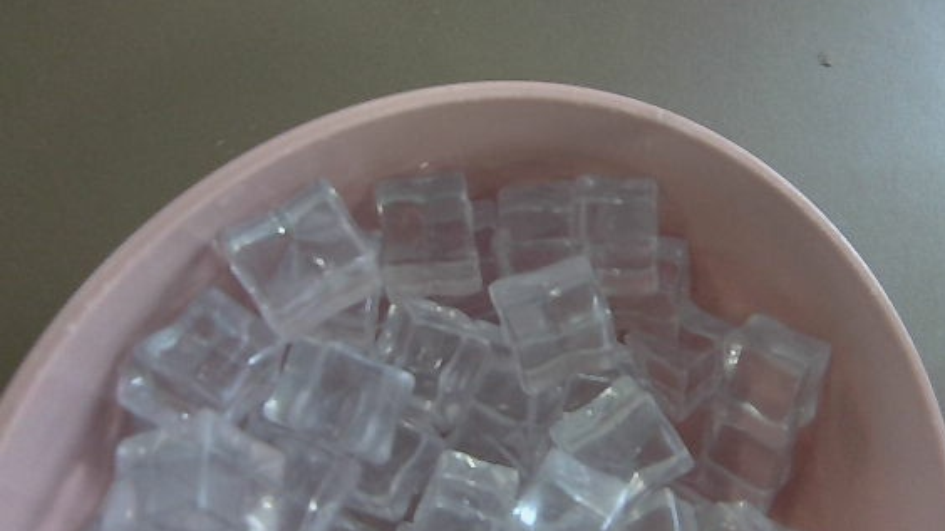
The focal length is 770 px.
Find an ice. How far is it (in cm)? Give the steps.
Pixel: (304, 260)
Edge pixels: (248, 291), (357, 229)
Apparent size = sqrt((357 - 248)^2 + (291 - 229)^2) = 125 px
True size: about 2.5 cm
Depth = focal length * true size / apparent size = 770 * 2.5 / 125 = 15.4 cm
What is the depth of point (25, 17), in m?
0.211
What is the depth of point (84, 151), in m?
0.212
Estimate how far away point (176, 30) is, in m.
0.225
